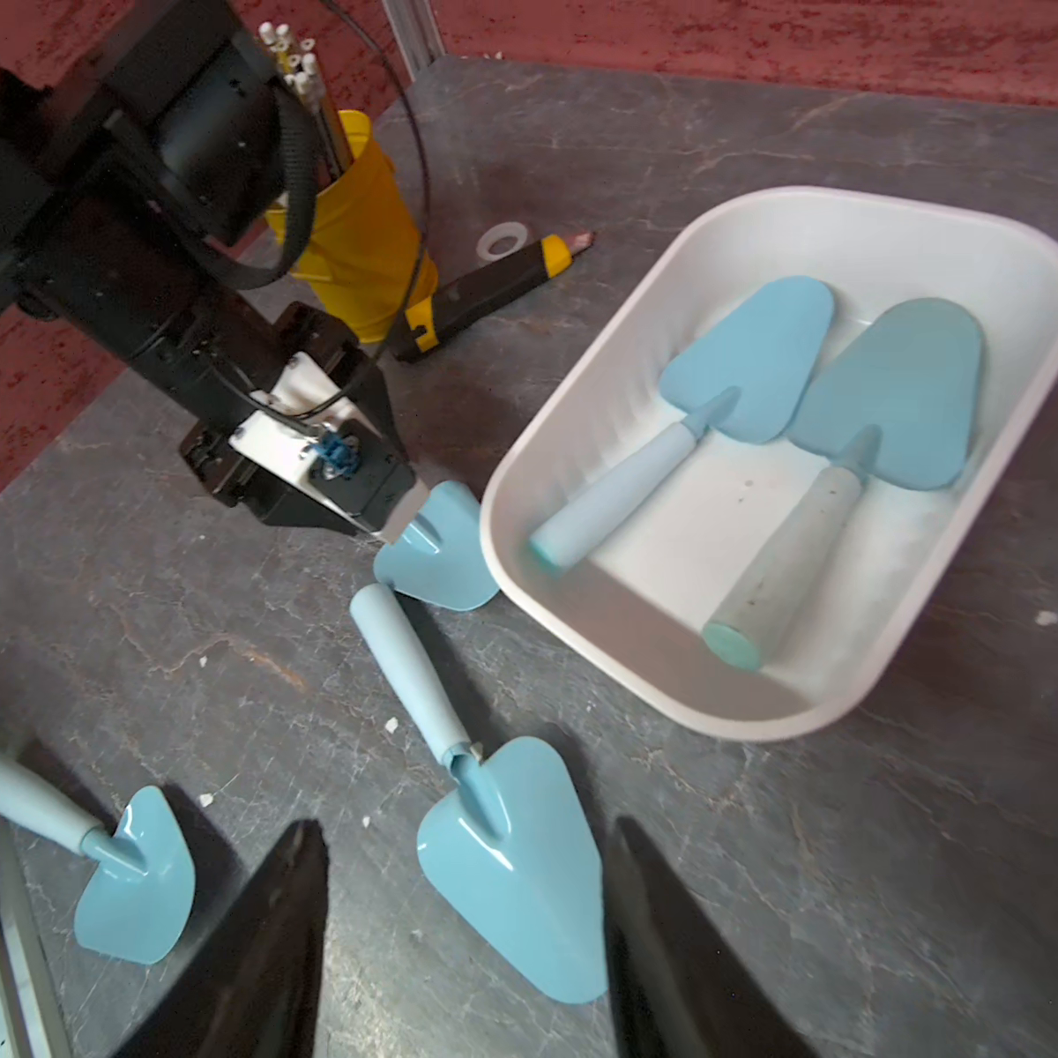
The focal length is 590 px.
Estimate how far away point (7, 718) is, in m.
0.42
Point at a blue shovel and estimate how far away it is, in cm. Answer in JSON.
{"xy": [510, 857], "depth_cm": 24.3}
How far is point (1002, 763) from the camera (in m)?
0.22
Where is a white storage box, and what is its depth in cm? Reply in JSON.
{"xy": [628, 607], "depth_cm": 29.4}
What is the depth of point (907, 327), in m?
0.28
